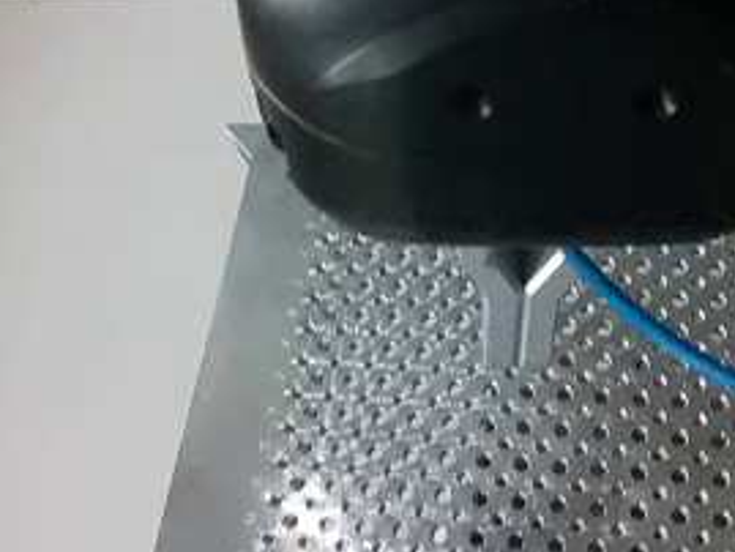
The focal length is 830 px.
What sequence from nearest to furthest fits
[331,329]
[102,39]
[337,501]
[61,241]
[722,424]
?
[722,424] < [337,501] < [331,329] < [61,241] < [102,39]

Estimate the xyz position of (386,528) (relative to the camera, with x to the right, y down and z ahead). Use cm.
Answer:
(1.0, 13.3, 43.7)

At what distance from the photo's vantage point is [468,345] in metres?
0.469

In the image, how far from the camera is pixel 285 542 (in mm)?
447

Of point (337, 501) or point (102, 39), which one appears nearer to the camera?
point (337, 501)

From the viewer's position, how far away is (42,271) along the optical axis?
4.621 ft

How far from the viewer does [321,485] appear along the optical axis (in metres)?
0.456

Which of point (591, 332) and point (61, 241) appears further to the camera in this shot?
point (61, 241)

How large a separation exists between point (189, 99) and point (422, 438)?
1.174m

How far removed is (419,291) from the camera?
49.1cm

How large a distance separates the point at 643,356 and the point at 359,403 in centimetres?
16.0

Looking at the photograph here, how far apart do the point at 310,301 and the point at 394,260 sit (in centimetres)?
5.7

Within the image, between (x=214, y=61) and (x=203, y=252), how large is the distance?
1.269 feet

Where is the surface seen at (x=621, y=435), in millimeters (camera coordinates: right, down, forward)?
(133, 84, 425)

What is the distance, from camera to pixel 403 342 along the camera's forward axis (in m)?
0.480

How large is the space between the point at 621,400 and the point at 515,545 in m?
0.095

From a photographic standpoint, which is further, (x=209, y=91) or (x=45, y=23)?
(x=45, y=23)

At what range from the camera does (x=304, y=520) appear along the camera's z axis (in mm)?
450

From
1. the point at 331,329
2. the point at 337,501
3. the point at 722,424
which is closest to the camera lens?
the point at 722,424

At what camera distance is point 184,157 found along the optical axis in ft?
4.766

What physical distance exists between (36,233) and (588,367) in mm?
1205

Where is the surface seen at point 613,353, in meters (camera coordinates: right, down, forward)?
(0.135, 0.043, 0.445)

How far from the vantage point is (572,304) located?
464 mm
